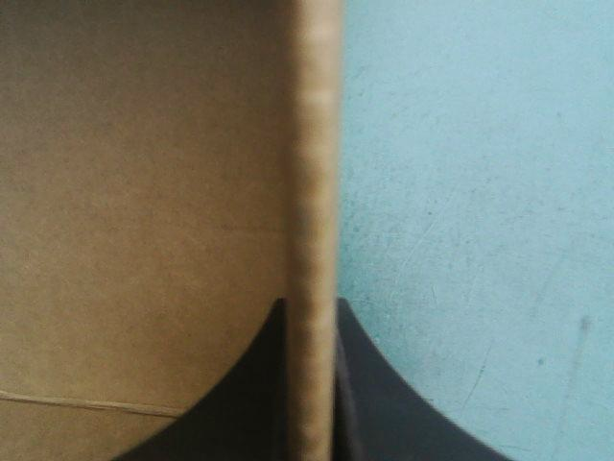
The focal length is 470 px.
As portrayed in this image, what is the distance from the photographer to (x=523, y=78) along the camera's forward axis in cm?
35.3

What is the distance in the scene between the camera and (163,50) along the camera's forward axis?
15.2 centimetres

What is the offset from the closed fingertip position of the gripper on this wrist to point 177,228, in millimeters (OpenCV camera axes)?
(-47, -25, 46)

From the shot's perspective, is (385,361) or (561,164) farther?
(561,164)

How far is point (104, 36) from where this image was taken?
0.151 metres

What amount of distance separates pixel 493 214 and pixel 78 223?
0.871ft

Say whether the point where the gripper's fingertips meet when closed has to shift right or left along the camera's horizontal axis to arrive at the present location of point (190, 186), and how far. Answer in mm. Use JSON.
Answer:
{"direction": "left", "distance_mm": 41}

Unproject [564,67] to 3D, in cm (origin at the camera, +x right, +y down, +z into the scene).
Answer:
(19.0, -10.3, 35.2)

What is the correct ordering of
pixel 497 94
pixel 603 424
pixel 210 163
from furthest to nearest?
pixel 497 94 > pixel 603 424 > pixel 210 163

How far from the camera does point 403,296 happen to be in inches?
12.62

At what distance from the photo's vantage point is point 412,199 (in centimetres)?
33.7

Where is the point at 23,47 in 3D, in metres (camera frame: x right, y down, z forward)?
(-0.090, -0.051, 0.152)

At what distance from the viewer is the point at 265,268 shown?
0.564ft

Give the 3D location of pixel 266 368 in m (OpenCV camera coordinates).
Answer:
(-0.007, 0.029, 0.085)

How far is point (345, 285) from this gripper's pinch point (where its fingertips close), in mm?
205

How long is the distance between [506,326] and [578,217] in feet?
0.295

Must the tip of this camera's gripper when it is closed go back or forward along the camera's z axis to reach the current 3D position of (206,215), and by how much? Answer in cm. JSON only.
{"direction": "forward", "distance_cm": 4.4}

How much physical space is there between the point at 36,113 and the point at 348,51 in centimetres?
26.0

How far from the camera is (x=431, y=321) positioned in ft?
1.036

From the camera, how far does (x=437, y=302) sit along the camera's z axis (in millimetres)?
318

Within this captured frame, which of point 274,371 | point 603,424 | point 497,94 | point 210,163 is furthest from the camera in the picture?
point 497,94

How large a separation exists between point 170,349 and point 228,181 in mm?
70

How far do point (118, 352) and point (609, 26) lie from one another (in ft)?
1.297

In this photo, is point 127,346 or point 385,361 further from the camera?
point 127,346

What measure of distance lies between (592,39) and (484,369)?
0.832 ft

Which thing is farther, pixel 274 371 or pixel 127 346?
pixel 127 346

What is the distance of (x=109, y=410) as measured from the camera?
0.616 feet
